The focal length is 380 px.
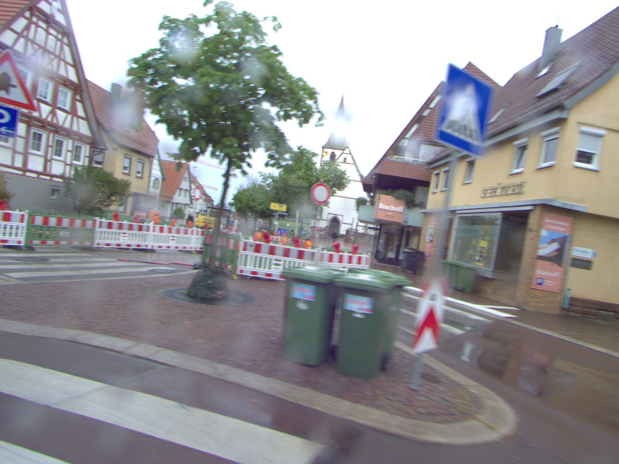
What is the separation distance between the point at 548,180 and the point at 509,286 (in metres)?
4.10

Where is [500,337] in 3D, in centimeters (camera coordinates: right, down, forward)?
(384, 204, 740)

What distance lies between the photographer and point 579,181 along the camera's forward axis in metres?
11.5

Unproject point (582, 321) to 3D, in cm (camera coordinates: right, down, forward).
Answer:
(854, 269, 1138)

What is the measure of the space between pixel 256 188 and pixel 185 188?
121ft

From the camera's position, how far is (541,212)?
38.4 feet

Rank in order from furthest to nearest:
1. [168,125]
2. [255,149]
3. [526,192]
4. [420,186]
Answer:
1. [420,186]
2. [526,192]
3. [168,125]
4. [255,149]

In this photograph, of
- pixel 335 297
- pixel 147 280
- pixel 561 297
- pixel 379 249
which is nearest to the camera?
pixel 335 297

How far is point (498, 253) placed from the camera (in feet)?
45.9

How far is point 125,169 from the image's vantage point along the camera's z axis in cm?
2973

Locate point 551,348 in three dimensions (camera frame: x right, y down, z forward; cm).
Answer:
(455, 212, 688)

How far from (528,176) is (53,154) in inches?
947

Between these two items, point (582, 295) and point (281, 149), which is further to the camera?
point (582, 295)

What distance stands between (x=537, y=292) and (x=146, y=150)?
3083cm

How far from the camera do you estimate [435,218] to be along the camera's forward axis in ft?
67.9

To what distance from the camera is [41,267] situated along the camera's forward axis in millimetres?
9168

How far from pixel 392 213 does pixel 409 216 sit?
116 centimetres

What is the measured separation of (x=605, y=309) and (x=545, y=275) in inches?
95.5

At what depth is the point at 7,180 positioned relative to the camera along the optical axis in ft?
65.1

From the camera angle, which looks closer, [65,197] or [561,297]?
[561,297]

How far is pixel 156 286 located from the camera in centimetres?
814

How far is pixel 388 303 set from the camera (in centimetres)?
413

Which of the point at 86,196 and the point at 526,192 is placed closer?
the point at 526,192
